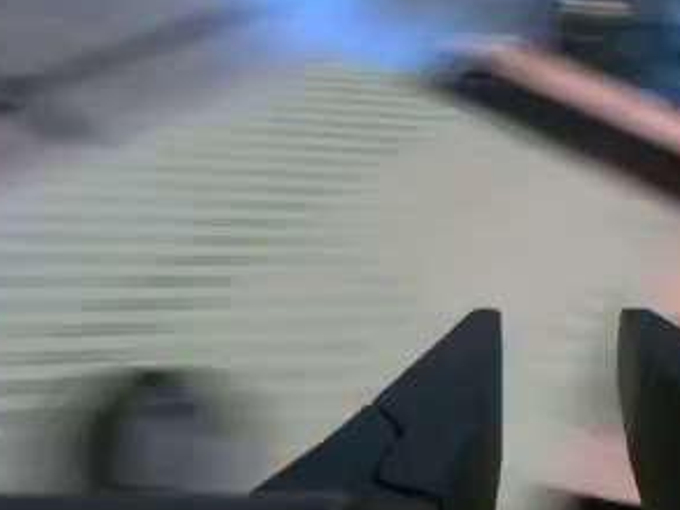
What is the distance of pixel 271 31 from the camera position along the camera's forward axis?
2.760 metres

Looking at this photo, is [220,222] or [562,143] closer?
[220,222]

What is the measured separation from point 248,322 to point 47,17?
2427 mm

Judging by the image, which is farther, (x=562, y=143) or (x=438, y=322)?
(x=562, y=143)

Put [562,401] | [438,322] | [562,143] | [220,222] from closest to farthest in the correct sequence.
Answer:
1. [562,401]
2. [438,322]
3. [220,222]
4. [562,143]

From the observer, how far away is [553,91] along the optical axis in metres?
0.776

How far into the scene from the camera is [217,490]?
0.394 meters

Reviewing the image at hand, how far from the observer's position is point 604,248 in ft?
1.926

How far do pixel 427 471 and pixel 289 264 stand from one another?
1.533 ft

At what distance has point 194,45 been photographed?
259.7 centimetres

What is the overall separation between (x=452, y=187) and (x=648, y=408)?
546 mm

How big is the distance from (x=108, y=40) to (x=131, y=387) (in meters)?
2.317

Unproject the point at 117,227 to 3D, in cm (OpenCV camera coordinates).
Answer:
(-14.2, -1.9, 53.5)

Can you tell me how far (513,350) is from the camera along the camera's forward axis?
488mm

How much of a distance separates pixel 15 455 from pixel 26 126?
1.908 metres

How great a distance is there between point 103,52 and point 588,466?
7.730 feet

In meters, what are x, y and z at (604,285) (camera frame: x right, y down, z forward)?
(0.200, 0.024, 0.550)

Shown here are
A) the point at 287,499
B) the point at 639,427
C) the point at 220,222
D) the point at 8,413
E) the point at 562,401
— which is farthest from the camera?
the point at 220,222

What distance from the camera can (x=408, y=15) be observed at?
3074 mm

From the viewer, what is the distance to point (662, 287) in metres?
0.559

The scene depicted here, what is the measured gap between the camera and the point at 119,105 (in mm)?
2274

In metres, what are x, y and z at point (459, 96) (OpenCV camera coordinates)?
(0.122, -0.160, 0.751)
